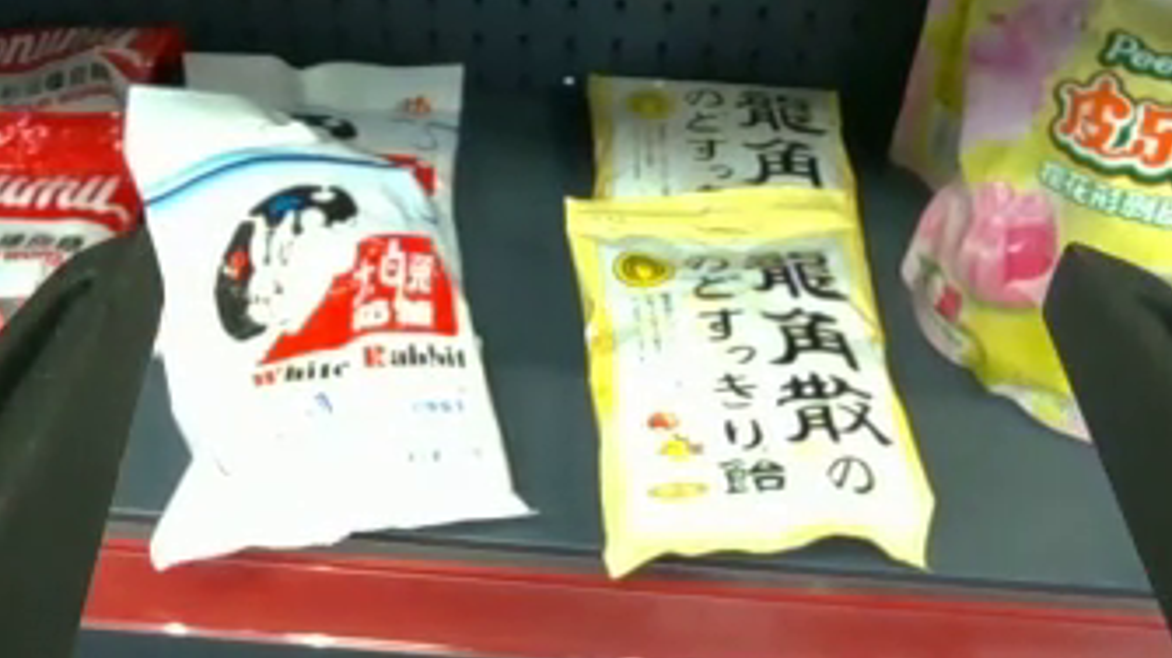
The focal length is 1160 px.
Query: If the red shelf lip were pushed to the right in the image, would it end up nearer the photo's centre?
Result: no
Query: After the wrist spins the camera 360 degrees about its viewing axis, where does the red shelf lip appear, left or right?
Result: right
